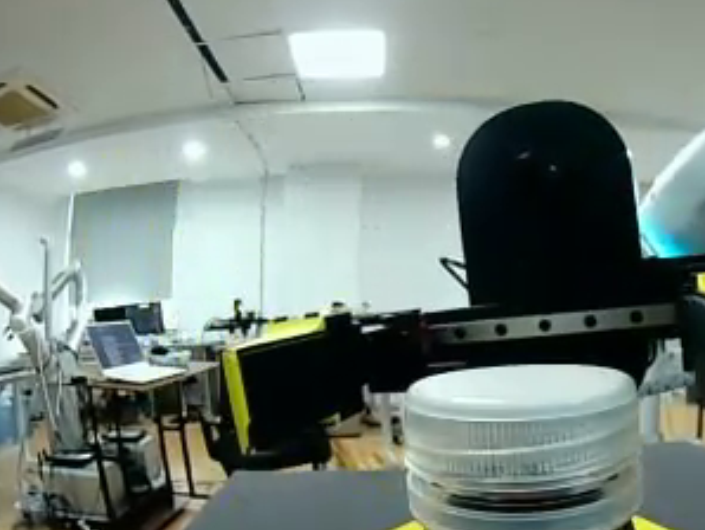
Determine whether the surface at [434, 43] or the surface at [294, 292] is closer to the camera.
Answer:
The surface at [434, 43]
The surface at [434, 43] and the surface at [443, 242]: distance (m)?
Answer:
About 2.2 m
What distance separates the surface at [410, 244] from the camera (m)?
Answer:
About 4.5 m
